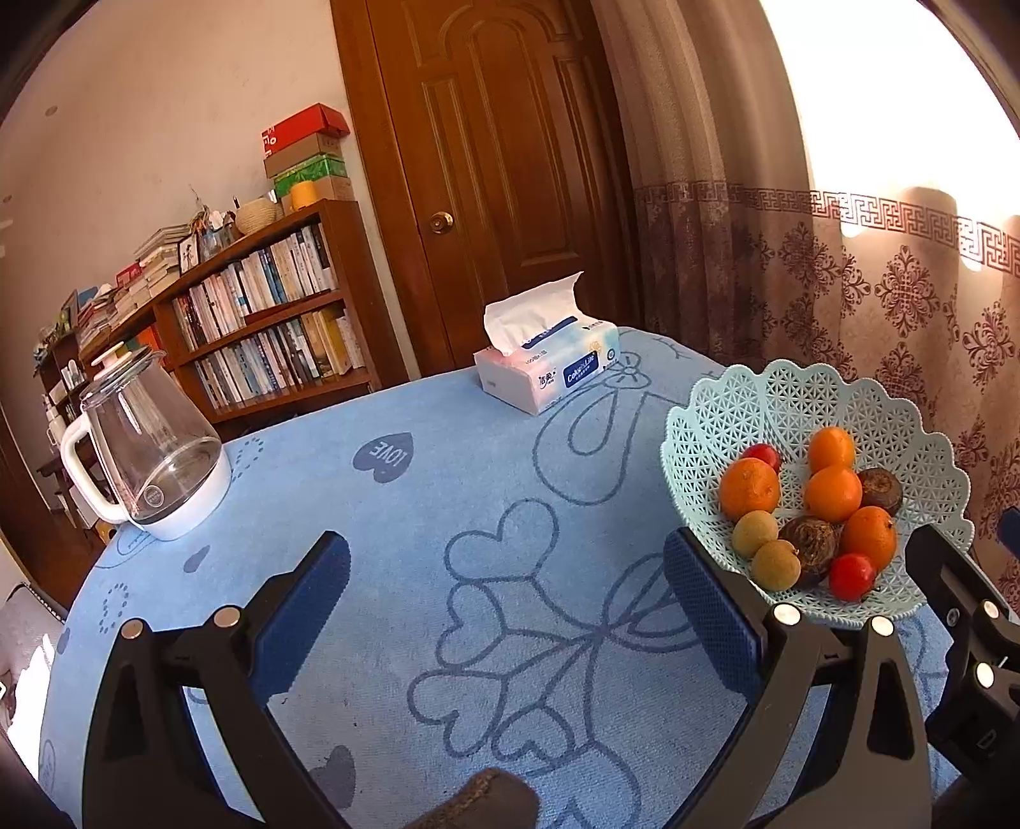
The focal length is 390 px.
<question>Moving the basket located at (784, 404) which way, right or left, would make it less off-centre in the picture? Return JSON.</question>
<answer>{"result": "left"}</answer>
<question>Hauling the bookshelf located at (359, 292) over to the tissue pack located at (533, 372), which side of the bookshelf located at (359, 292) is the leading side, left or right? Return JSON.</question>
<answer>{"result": "right"}</answer>
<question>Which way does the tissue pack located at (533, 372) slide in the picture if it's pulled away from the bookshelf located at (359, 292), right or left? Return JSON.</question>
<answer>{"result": "right"}</answer>
